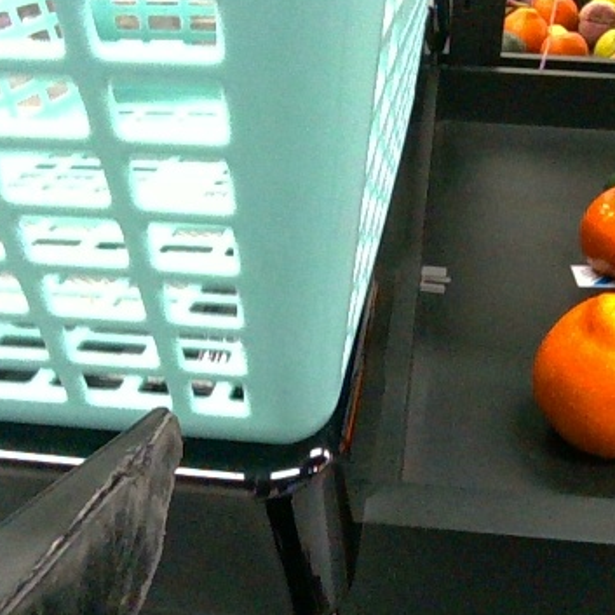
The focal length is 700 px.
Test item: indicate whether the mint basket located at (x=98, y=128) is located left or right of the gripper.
The answer is left.

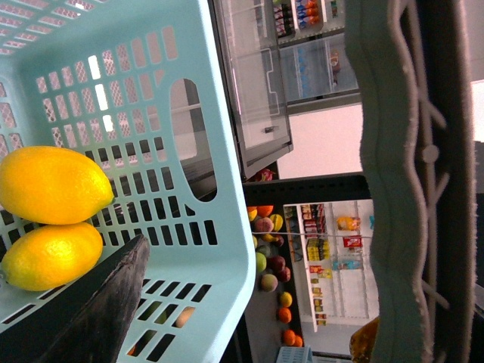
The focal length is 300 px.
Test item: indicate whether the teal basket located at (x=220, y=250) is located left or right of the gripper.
The answer is left.

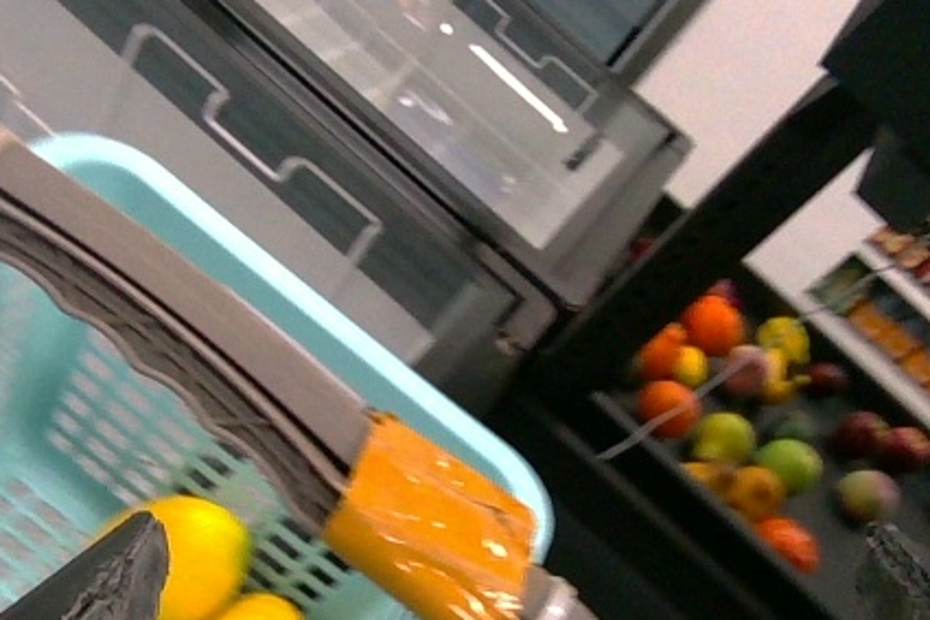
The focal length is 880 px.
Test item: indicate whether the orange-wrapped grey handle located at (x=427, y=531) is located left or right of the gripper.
The answer is left.

